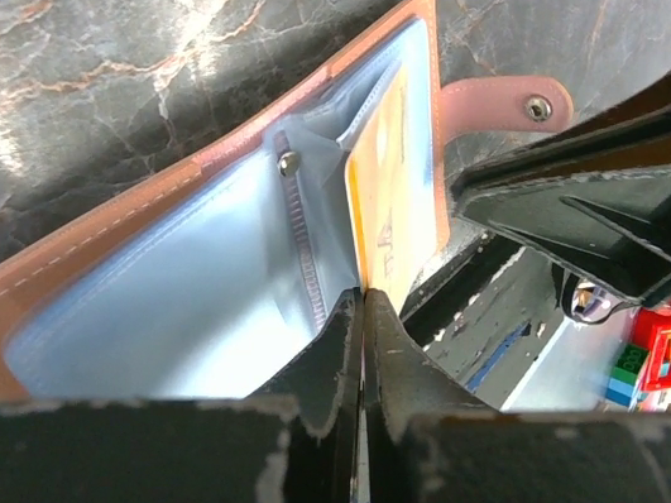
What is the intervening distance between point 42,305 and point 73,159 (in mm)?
28

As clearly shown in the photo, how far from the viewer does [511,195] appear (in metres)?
0.182

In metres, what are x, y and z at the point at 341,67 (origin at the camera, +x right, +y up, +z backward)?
(0.002, 0.050, -0.149)

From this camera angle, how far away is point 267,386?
88 mm

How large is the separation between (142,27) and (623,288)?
180 mm

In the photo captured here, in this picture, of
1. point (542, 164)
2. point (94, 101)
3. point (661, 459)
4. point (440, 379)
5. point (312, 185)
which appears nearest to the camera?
point (661, 459)

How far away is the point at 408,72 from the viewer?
0.525 ft

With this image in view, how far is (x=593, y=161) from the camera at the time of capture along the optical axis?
174 millimetres

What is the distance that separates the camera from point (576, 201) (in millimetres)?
182

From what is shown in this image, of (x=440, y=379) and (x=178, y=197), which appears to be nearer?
(x=440, y=379)

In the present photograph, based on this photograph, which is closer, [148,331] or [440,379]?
[440,379]

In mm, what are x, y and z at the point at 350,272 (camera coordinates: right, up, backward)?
(4, -6, -149)

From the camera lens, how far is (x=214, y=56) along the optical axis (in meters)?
0.123

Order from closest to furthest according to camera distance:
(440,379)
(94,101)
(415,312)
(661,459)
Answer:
(661,459) → (440,379) → (94,101) → (415,312)

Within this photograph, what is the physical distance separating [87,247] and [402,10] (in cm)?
11.1

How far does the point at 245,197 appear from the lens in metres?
0.134

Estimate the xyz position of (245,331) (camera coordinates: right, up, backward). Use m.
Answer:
(-0.023, -0.021, -0.146)

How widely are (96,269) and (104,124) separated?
29mm

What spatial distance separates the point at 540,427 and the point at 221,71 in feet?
0.373

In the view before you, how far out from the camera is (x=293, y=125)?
137 millimetres

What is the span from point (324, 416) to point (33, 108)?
2.96 inches

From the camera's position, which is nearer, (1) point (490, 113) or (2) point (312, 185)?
(2) point (312, 185)

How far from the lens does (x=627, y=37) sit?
0.360 meters
